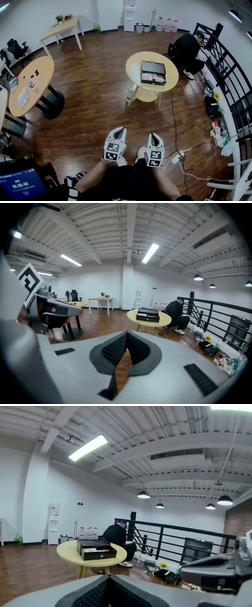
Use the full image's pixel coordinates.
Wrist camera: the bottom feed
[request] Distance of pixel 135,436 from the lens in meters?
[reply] 2.3 m
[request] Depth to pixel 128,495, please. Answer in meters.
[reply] 5.7 m
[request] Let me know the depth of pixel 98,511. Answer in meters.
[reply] 4.0 m
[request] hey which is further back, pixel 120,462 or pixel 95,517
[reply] pixel 95,517
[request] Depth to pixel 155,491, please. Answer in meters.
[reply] 5.9 m
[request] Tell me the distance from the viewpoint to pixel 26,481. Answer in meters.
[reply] 1.8 m
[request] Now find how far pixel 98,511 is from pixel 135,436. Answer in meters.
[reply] 2.9 m
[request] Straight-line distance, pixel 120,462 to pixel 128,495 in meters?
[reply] 2.8 m
